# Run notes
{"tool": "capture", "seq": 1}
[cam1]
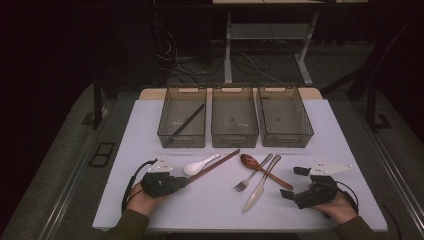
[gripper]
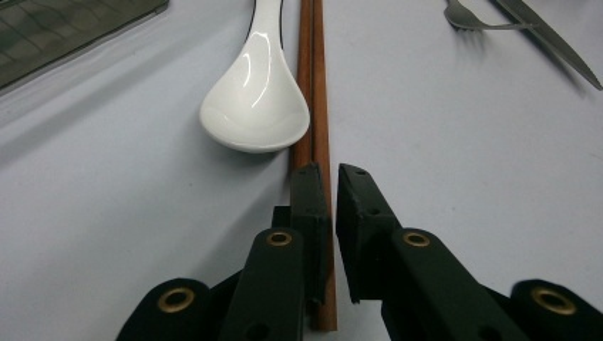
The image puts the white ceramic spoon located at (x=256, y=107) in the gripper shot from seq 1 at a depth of 12.8 cm.
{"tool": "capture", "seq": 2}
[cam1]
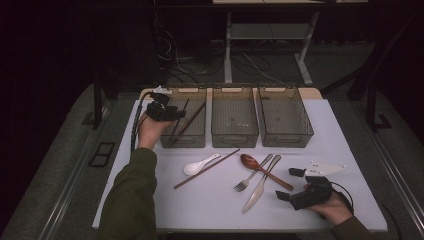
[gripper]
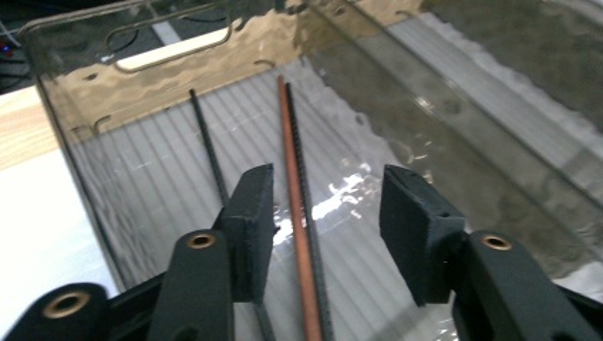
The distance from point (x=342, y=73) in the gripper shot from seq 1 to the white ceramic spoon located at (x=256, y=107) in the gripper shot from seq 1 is 6.0 cm.
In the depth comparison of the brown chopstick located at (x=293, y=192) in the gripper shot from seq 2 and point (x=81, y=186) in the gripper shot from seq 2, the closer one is point (x=81, y=186) in the gripper shot from seq 2.
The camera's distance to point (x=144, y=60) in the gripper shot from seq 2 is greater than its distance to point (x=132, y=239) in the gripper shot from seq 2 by 6.0 cm.
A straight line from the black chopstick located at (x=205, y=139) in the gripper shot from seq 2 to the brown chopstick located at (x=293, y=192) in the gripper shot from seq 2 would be 7.5 cm long.
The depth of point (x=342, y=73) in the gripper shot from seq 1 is 16.5 cm.
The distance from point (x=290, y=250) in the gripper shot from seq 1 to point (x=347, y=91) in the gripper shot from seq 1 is 11.2 cm.
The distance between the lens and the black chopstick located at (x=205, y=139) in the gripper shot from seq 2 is 22.0 cm.
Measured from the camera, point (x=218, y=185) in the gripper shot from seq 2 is 20.3 cm away.
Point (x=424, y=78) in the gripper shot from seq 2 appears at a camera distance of 17.8 cm.
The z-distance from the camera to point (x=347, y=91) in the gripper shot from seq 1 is 15.8 cm.
